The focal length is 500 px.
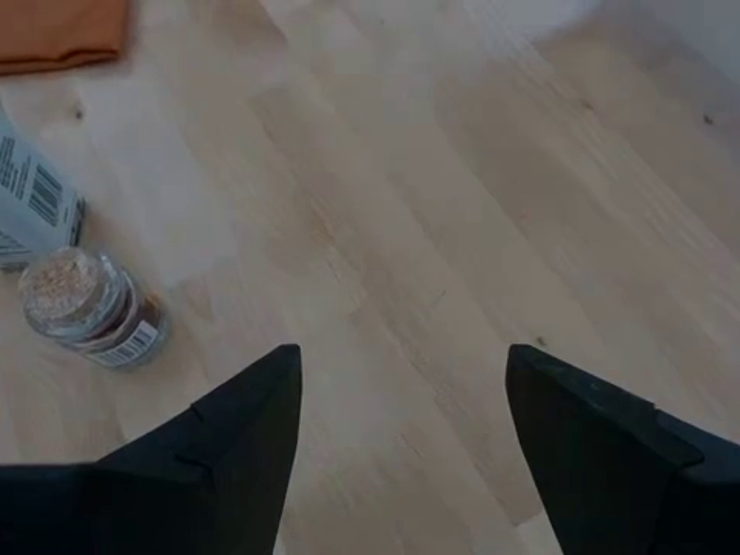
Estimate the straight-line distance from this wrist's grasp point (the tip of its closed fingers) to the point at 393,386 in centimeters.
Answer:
12.5

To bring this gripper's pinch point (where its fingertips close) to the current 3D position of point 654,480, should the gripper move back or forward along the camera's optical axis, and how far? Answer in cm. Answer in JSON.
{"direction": "back", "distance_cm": 4.7}

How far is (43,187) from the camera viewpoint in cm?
23.0

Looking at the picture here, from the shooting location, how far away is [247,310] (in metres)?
0.245

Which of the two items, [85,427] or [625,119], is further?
[625,119]

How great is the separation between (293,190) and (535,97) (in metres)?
0.155

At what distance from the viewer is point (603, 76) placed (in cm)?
30.6

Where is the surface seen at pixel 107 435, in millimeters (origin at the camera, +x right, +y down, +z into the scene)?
(-118, 71, 222)

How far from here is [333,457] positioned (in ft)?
0.715

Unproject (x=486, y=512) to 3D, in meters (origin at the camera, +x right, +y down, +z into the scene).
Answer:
(0.049, 0.099, 0.209)

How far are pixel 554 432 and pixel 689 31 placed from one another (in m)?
0.346

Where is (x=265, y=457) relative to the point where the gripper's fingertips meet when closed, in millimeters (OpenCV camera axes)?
(-26, 9, -32)

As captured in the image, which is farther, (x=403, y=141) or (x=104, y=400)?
(x=403, y=141)

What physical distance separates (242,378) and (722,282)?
0.259 metres

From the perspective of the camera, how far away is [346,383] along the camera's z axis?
0.758 feet

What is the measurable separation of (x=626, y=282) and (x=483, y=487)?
124mm

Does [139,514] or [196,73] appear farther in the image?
[196,73]

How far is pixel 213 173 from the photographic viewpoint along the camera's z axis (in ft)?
0.912

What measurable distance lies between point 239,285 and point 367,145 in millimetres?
107

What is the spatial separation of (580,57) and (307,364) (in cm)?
25.3

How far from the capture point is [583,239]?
10.28 inches

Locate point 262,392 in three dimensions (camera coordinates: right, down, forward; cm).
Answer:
(-1.7, 1.8, 8.0)

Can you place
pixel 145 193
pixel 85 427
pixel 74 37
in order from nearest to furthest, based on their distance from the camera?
pixel 85 427
pixel 145 193
pixel 74 37

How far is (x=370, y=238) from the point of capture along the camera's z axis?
0.261 metres

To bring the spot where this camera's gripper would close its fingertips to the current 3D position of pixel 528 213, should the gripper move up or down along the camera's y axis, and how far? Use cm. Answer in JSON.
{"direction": "up", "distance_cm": 5.3}

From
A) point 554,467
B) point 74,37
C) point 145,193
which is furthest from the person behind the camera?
point 74,37

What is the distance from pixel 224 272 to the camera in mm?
254
